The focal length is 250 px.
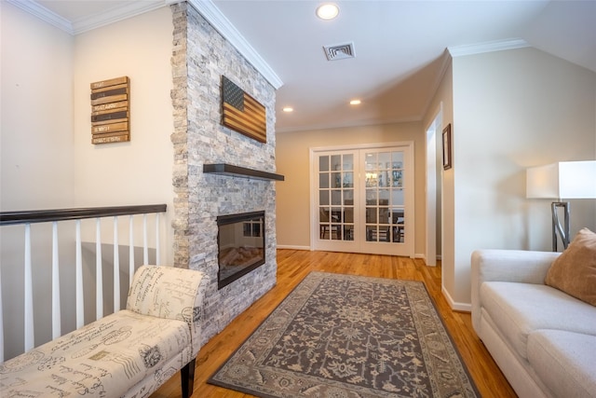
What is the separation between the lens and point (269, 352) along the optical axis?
1.74 meters

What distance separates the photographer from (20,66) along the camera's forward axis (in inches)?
75.1

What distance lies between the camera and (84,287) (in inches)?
87.1

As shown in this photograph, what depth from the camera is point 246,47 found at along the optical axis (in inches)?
91.8

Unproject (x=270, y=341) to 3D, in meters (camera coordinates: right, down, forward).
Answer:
(-0.21, 1.08, 1.87)

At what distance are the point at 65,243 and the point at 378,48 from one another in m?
3.33

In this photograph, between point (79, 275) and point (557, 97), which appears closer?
point (79, 275)

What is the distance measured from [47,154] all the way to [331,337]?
272cm

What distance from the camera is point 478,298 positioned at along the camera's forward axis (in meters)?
1.83

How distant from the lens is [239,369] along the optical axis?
1576 millimetres

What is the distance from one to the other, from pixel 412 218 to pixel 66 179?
4674mm

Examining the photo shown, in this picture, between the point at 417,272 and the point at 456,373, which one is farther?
the point at 417,272

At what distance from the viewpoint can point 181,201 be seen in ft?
5.87

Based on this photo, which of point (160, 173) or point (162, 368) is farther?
point (160, 173)

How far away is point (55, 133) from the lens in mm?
2062

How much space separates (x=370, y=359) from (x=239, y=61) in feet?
8.81

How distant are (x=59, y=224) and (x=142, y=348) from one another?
1.76 metres

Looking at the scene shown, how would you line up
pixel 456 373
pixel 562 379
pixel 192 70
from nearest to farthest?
pixel 562 379, pixel 456 373, pixel 192 70

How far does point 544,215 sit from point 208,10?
10.7 feet

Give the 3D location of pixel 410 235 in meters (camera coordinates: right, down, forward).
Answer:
(2.01, 0.65, 4.43)

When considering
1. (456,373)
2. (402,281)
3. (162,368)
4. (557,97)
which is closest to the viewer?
(162,368)

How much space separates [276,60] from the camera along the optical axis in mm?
2588

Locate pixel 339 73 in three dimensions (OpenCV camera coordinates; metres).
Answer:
(0.47, -1.44, 2.83)
